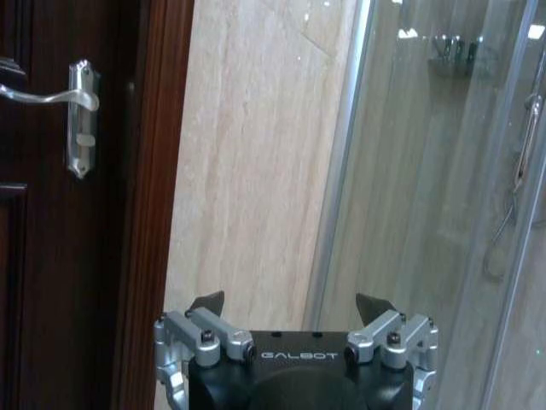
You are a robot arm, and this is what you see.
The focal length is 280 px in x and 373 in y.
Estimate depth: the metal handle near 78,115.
44.4 centimetres

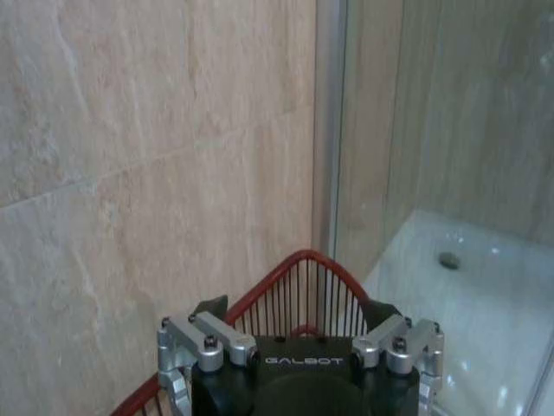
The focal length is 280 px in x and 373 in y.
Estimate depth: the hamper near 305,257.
46.8 centimetres

